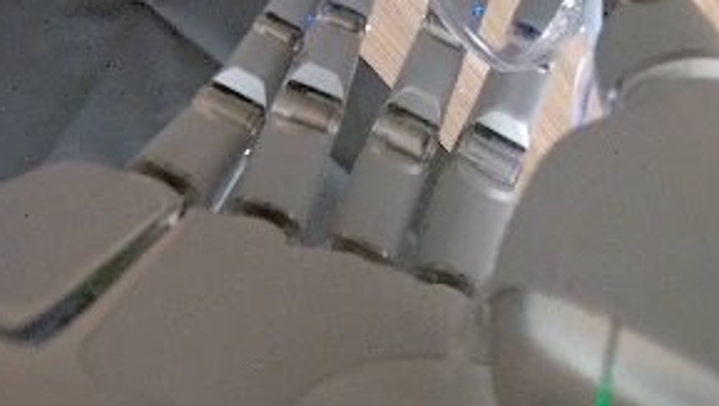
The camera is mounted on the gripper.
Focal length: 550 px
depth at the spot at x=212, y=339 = 6.7 cm
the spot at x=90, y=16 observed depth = 34.0 cm
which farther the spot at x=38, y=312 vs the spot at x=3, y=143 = The spot at x=3, y=143
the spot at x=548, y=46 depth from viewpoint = 12.6 cm
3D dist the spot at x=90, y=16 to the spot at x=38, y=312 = 32.6 cm
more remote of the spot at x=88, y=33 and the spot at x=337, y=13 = The spot at x=88, y=33
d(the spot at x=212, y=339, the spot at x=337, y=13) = 8.6 cm
